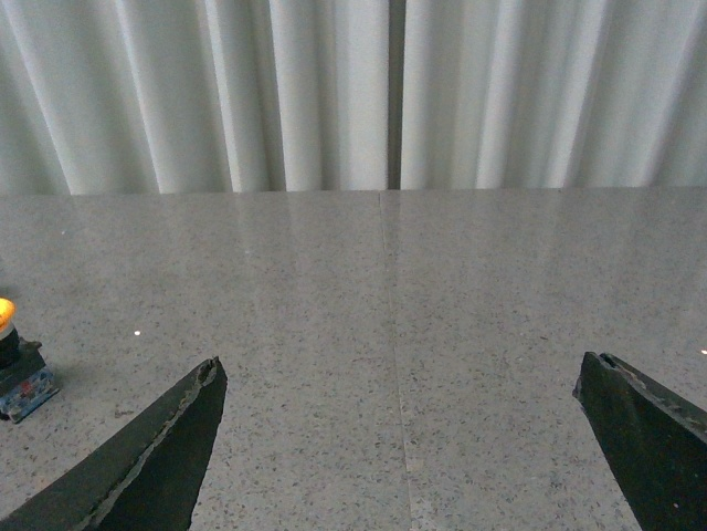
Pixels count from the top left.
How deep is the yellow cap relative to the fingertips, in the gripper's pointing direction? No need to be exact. 15 cm.
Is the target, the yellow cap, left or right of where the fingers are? Left.
